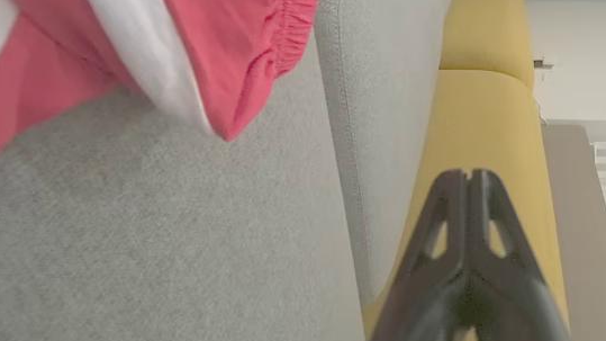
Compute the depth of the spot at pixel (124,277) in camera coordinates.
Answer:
21.5 centimeters
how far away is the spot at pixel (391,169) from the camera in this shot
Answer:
85.5 centimeters
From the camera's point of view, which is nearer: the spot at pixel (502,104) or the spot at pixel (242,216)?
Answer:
The spot at pixel (242,216)
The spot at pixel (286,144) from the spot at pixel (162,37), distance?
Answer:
19.2 centimeters
